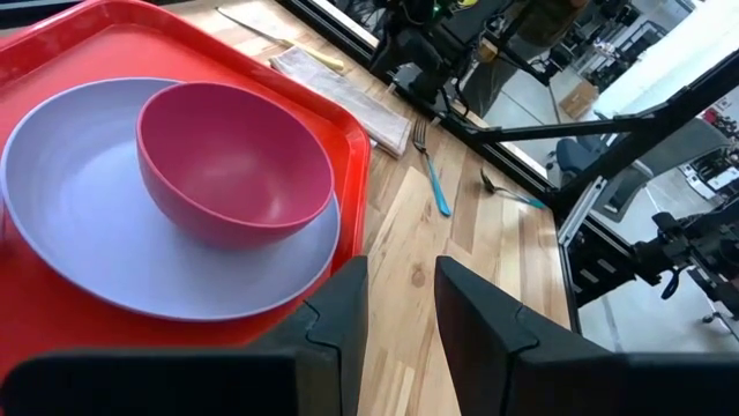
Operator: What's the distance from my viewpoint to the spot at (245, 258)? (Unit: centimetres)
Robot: ~32.0 centimetres
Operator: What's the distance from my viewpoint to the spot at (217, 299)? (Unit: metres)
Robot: ~0.283 metres
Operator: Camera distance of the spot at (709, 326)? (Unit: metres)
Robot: ~3.289 metres
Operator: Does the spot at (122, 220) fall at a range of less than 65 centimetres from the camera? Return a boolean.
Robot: true
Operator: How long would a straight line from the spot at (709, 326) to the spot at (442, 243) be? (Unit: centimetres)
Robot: ~413.9 centimetres
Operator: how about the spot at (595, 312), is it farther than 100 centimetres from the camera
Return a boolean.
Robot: true
